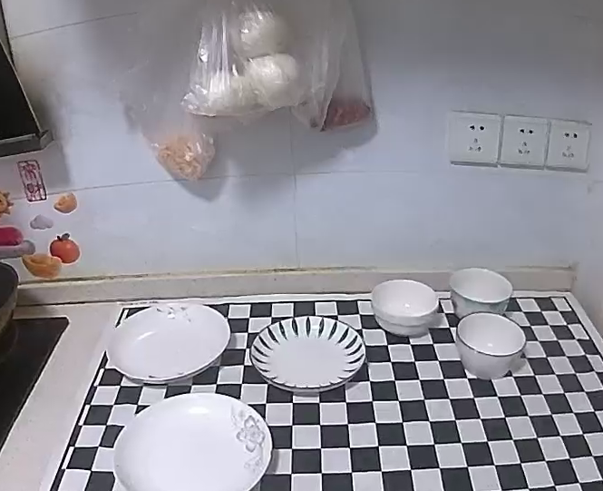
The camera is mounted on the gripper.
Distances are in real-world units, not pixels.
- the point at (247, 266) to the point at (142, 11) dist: 52.9 cm.
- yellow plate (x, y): Not in view.
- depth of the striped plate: 93.3 cm.
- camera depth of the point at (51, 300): 110.5 cm.
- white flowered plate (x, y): (192, 450)
